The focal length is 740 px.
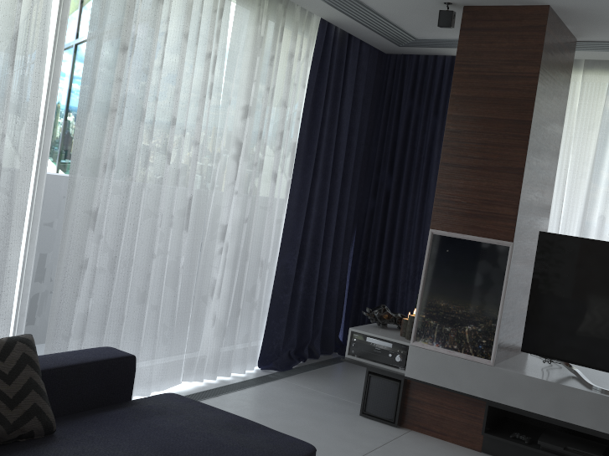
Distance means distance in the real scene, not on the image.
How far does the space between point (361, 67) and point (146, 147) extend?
2.48m

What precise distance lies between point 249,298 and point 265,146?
3.42ft

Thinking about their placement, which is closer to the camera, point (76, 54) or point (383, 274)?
point (76, 54)

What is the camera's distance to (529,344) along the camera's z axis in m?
4.32

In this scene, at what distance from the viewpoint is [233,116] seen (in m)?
4.62

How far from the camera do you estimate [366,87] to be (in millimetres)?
6061

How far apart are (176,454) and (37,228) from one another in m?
1.49

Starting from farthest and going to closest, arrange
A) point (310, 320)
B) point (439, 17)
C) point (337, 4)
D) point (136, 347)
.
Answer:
point (310, 320)
point (337, 4)
point (439, 17)
point (136, 347)

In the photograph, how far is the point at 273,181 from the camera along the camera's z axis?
5036 mm

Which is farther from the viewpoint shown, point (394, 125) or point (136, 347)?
point (394, 125)

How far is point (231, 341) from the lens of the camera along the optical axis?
4958mm

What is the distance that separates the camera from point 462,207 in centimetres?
438

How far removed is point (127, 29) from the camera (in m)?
3.64

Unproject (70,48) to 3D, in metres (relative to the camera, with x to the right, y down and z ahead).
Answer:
(-1.19, -0.92, 3.69)

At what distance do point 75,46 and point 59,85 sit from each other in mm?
230

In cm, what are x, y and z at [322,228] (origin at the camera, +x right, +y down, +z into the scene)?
(13, 0, 568)

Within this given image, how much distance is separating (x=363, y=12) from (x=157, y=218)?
78.1 inches

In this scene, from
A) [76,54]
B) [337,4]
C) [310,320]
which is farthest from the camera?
[310,320]

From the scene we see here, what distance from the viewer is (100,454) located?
251 centimetres

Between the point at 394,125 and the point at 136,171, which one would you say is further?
the point at 394,125

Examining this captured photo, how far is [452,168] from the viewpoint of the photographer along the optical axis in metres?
4.42

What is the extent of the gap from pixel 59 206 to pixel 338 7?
2.25 metres

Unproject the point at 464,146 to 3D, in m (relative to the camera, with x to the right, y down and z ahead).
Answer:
(0.94, -0.48, 4.38)
